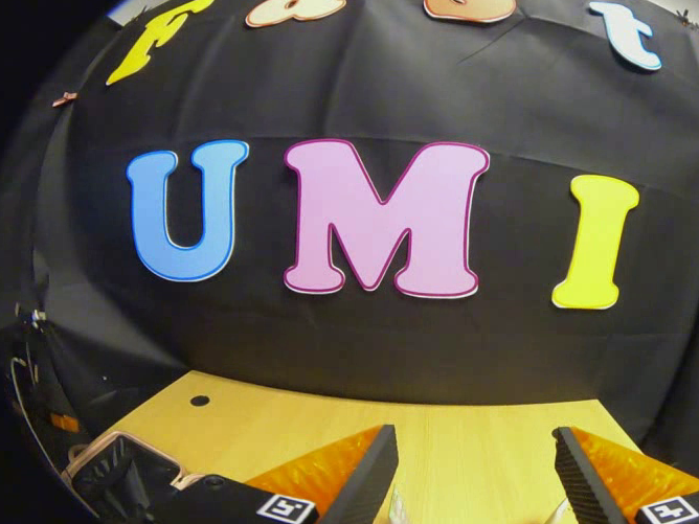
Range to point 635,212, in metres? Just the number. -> 0.467
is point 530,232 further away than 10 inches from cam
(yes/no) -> yes
